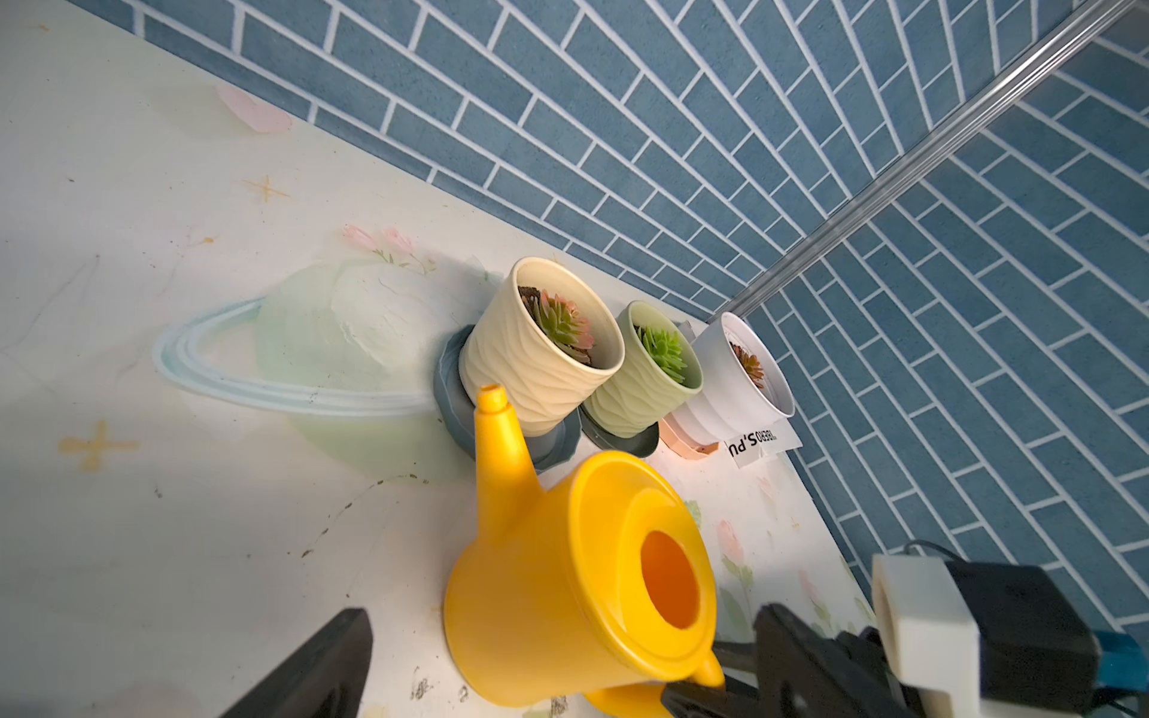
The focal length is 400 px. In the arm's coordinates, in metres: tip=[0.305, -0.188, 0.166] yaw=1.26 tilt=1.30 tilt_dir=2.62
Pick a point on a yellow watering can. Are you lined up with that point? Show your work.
Yellow watering can: pixel (580, 589)
Where the gripper would land if lowered straight down: (351, 702)
Error right in the picture: about 0.028 m
Error up in the picture: about 0.017 m
Picture right, in the arm's axes = (cos(yaw), sin(yaw)) = (cos(1.26), sin(1.26)) = (0.306, 0.952)
Picture up, in the arm's axes = (-sin(yaw), cos(yaw)) = (-0.952, 0.306)
Move = error right * picture right + error up * picture up = 0.028 * (0.306, 0.952) + 0.017 * (-0.952, 0.306) = (-0.008, 0.032) m
Goal = tip + move = (0.305, -0.188) + (-0.008, 0.032) = (0.297, -0.156) m
Distance to move = sqrt((-0.008)^2 + 0.032^2) = 0.033 m
Lined up (within 0.02 m)? 0.033 >= 0.02, so no
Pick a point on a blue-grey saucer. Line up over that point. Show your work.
Blue-grey saucer: pixel (552, 447)
Where the gripper would land if lowered straight down: (351, 702)
Error right in the picture: about 0.102 m
Error up in the picture: about 0.169 m
Picture right, in the arm's axes = (cos(yaw), sin(yaw)) = (cos(1.26), sin(1.26)) = (0.306, 0.952)
Picture up, in the arm's axes = (-sin(yaw), cos(yaw)) = (-0.952, 0.306)
Move = error right * picture right + error up * picture up = 0.102 * (0.306, 0.952) + 0.169 * (-0.952, 0.306) = (-0.130, 0.149) m
Goal = tip + move = (0.305, -0.188) + (-0.130, 0.149) = (0.175, -0.039) m
Distance to move = sqrt((-0.130)^2 + 0.149^2) = 0.198 m
Lined up to begin with (within 0.02 m)? 0.198 >= 0.02, so no
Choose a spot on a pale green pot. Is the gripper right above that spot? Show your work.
Pale green pot: pixel (640, 395)
Where the gripper would land if lowered straight down: (351, 702)
Error right in the picture: about 0.162 m
Error up in the picture: about 0.218 m
Picture right, in the arm's axes = (cos(yaw), sin(yaw)) = (cos(1.26), sin(1.26)) = (0.306, 0.952)
Picture up, in the arm's axes = (-sin(yaw), cos(yaw)) = (-0.952, 0.306)
Move = error right * picture right + error up * picture up = 0.162 * (0.306, 0.952) + 0.218 * (-0.952, 0.306) = (-0.158, 0.221) m
Goal = tip + move = (0.305, -0.188) + (-0.158, 0.221) = (0.147, 0.033) m
Distance to move = sqrt((-0.158)^2 + 0.221^2) = 0.272 m
Lined up (within 0.02 m)? 0.272 >= 0.02, so no
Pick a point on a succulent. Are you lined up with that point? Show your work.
Succulent: pixel (552, 312)
Where the gripper would land if lowered straight down: (351, 702)
Error right in the picture: about 0.043 m
Error up in the picture: about 0.213 m
Picture right, in the arm's axes = (cos(yaw), sin(yaw)) = (cos(1.26), sin(1.26)) = (0.306, 0.952)
Picture up, in the arm's axes = (-sin(yaw), cos(yaw)) = (-0.952, 0.306)
Move = error right * picture right + error up * picture up = 0.043 * (0.306, 0.952) + 0.213 * (-0.952, 0.306) = (-0.190, 0.106) m
Goal = tip + move = (0.305, -0.188) + (-0.190, 0.106) = (0.115, -0.082) m
Distance to move = sqrt((-0.190)^2 + 0.106^2) = 0.218 m
Lined up (within 0.02 m)? 0.218 >= 0.02, so no
